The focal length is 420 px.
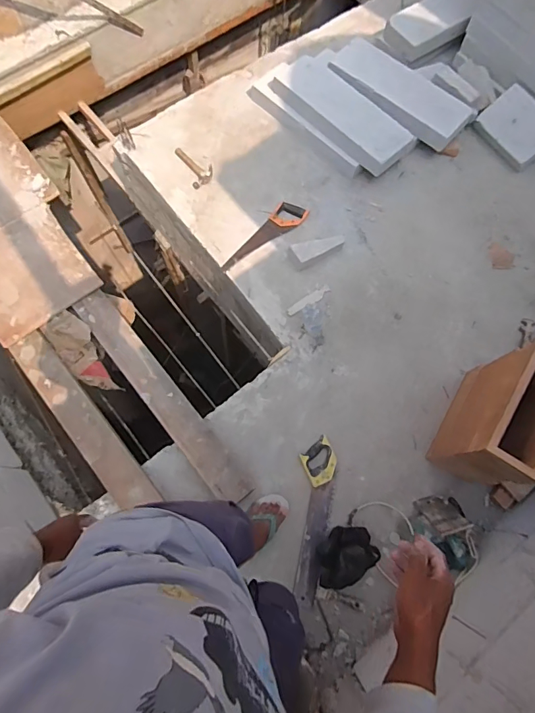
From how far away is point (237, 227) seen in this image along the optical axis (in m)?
1.708

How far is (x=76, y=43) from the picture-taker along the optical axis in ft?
6.757

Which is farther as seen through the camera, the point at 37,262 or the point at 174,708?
the point at 37,262

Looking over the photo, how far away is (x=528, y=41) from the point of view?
1.684m

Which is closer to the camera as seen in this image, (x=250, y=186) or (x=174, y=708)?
(x=174, y=708)

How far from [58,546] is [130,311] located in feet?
4.110

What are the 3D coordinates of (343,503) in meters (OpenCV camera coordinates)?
(0.250, 0.482, 1.395)

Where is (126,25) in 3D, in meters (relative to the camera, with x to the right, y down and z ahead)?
(-0.732, -1.715, 2.196)

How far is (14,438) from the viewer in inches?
56.45

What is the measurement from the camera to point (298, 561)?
132.6 centimetres

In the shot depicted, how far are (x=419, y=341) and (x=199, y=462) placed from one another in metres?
0.894

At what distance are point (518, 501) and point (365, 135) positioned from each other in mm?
1428

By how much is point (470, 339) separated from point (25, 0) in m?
2.584

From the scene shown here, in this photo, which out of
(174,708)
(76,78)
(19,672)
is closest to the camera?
(19,672)

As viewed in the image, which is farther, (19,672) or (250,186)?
(250,186)

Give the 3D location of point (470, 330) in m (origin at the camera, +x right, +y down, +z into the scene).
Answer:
(0.742, -0.095, 1.553)

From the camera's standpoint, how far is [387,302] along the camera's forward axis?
1606mm

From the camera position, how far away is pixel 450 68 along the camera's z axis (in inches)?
72.59

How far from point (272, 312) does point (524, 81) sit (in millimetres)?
1446

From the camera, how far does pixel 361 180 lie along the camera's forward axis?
175.0 cm

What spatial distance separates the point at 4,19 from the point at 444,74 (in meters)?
2.102

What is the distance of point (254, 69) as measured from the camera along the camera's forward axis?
2.000m

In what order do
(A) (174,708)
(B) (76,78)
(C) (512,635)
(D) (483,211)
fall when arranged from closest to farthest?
(A) (174,708), (C) (512,635), (D) (483,211), (B) (76,78)
